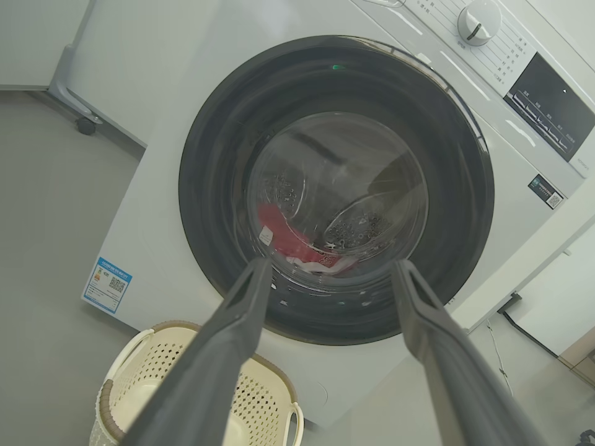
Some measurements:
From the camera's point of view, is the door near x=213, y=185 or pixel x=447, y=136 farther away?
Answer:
the door near x=213, y=185
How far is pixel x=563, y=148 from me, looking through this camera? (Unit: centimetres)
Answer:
roughly 33.8 centimetres
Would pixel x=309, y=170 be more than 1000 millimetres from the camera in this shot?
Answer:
no
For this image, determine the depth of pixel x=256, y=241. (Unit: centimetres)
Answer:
roughly 47.5 centimetres
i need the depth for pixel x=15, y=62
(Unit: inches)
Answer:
roughly 31.1 inches
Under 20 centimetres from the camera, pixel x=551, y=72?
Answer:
no
